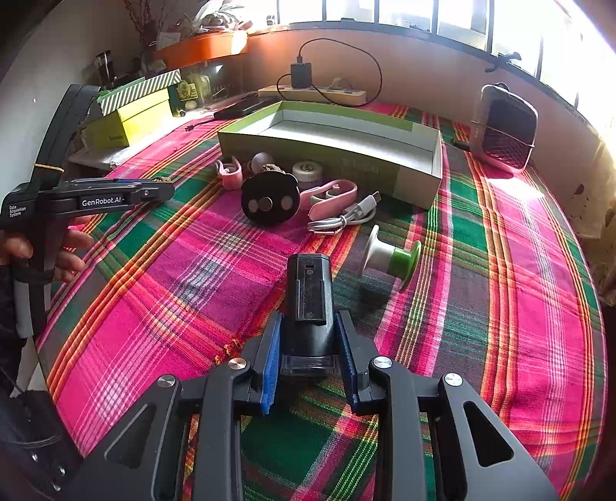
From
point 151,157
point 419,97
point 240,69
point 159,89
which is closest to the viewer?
point 151,157

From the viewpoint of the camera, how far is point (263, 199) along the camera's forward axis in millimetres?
165

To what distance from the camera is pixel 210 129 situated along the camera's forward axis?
34.5 cm

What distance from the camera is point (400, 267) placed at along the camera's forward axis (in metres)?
0.126

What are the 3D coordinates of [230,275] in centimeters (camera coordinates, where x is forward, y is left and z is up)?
(15.0, 5.0, -1.1)

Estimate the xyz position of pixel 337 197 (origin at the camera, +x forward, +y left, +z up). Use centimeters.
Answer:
(17.2, -2.3, 4.6)

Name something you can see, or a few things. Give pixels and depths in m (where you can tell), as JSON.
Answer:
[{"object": "white cable", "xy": [343, 220]}, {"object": "small heater", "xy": [504, 129]}, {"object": "open green-and-white box", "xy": [385, 172], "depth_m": 0.185}, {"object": "black round disc", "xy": [270, 199], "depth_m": 0.164}, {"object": "green-and-white spool", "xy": [393, 258], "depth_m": 0.127}]

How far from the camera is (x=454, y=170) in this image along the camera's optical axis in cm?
24.5

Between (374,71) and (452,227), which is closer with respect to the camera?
(452,227)

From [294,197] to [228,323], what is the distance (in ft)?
0.326

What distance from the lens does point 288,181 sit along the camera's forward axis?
169mm

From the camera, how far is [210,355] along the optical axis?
0.115m

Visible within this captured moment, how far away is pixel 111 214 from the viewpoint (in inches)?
8.15

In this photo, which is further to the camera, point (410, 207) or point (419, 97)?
point (419, 97)

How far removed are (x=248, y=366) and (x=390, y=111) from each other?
528 millimetres

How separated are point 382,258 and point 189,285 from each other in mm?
123

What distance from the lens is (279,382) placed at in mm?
107

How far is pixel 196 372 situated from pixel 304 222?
0.421 ft
